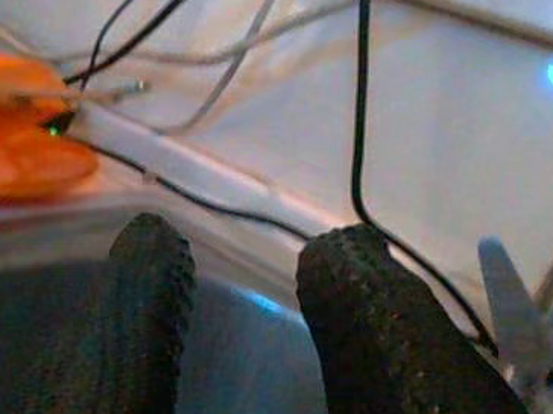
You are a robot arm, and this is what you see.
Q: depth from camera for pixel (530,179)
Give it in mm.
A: 408 millimeters
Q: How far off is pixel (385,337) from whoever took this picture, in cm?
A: 7 centimeters
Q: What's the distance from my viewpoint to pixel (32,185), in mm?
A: 349 millimeters
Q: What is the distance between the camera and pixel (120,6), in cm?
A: 48 centimeters
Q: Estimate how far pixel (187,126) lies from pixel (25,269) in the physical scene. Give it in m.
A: 0.23 meters
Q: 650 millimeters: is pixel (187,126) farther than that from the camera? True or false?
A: False
